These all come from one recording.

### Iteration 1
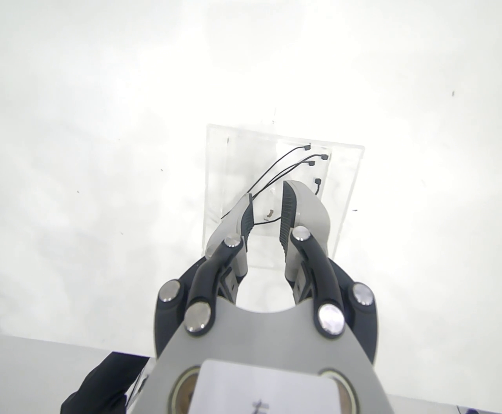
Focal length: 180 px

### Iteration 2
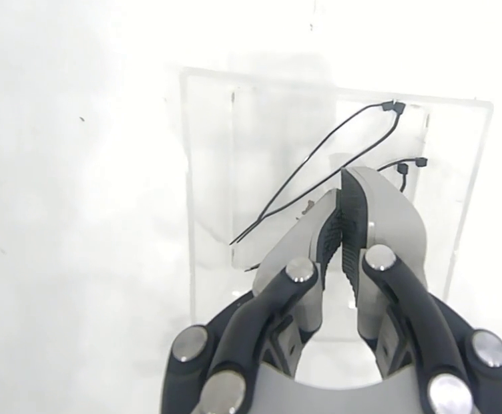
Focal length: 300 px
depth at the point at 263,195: 141 millimetres
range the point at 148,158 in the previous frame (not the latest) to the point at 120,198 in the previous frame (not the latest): 47 millimetres
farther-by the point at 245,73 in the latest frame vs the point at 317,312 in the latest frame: 37 millimetres
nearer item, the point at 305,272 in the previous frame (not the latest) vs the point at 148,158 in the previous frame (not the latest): The point at 305,272 in the previous frame (not the latest)
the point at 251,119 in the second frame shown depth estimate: 130 millimetres
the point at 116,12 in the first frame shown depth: 119 millimetres
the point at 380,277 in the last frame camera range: 76 millimetres
